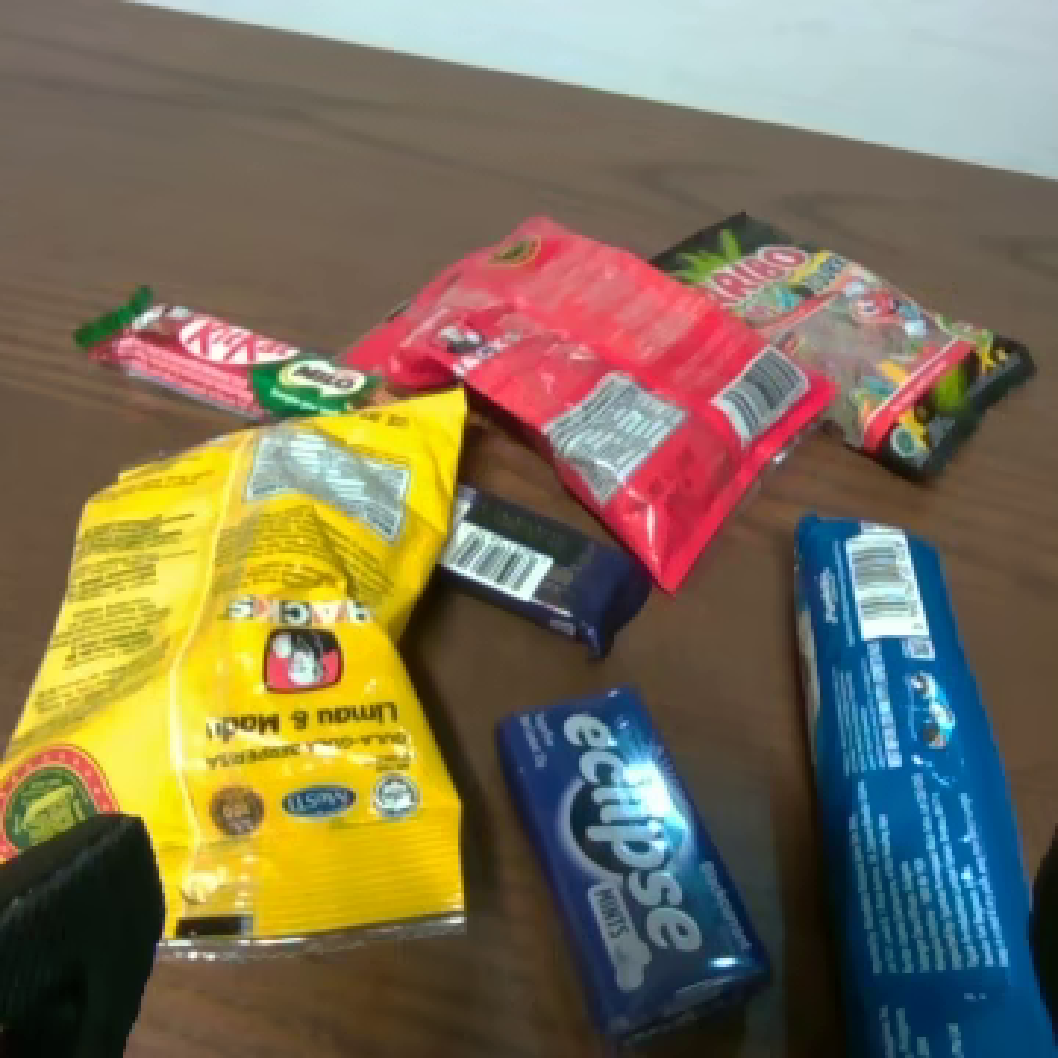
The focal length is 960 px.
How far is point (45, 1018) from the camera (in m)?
0.08
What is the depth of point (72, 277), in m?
0.37
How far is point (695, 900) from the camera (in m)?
0.21
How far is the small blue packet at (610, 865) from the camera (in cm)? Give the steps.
Real size ≈ 3.7 cm
Edge pixels: (552, 887), (704, 832)
Apparent size = √((704 - 552)² + (887 - 832)²) = 162 px
Depth = focal length · real size / apparent size = 960 · 3.7 / 162 = 21.9 cm
